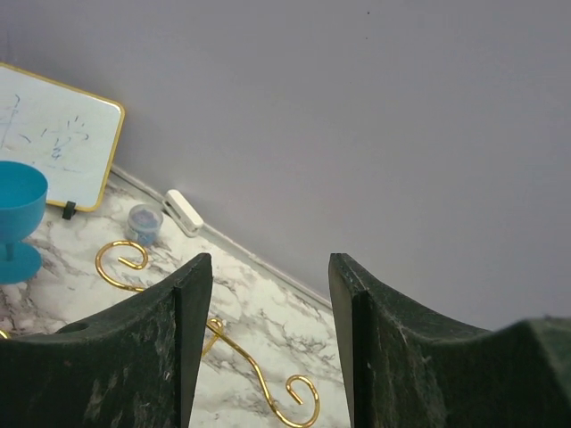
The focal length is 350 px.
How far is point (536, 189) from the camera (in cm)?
52.9
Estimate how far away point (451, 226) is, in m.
0.60
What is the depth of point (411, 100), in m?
0.51
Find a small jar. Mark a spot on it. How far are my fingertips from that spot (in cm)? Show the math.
Where the fingertips would meet: at (271, 258), depth ≈ 14.9 cm
Small jar: at (145, 218), depth ≈ 62.4 cm
Ahead = object depth − fingertip depth = 62.4 − 14.9 = 47.5 cm
Right of the fingertips ≈ -24.5 cm
Down from the fingertips ≈ -1.4 cm
Total distance = √(ahead² + right² + down²) = √(47.5² + (-24.5)² + (-1.4)²) = 53.5 cm
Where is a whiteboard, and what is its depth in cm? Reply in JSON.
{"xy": [60, 129], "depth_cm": 60.1}
